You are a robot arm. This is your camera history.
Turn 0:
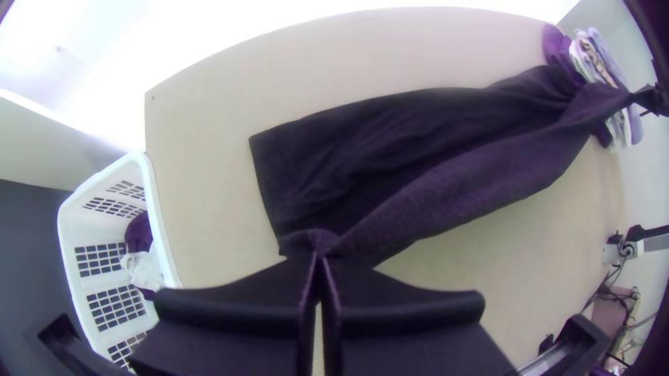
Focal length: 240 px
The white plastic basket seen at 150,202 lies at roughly 30.2 cm from the camera.
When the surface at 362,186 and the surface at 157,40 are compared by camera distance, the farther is the surface at 157,40.
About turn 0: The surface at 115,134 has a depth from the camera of 54.1 cm.
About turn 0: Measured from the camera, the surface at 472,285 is 27.7 cm away.
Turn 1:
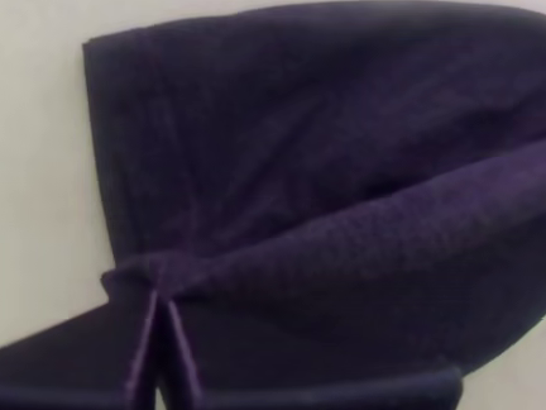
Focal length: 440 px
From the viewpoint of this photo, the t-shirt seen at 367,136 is 20.3 cm away.
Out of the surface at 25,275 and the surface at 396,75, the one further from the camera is the surface at 396,75.
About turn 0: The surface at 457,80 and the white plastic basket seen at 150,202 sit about 51.8 cm from each other.
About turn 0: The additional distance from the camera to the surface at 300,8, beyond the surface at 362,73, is 7.9 cm.
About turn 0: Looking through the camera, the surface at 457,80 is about 30.9 cm away.
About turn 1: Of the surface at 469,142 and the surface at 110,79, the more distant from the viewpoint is the surface at 469,142.
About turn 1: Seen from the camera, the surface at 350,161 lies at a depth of 20.1 cm.
